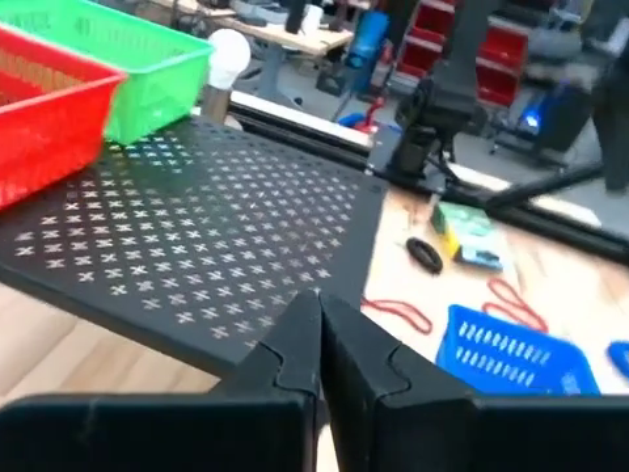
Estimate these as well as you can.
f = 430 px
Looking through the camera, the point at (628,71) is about thirty-one centimetres away.
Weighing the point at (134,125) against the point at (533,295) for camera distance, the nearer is the point at (134,125).
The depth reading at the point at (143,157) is twenty-seven centimetres.
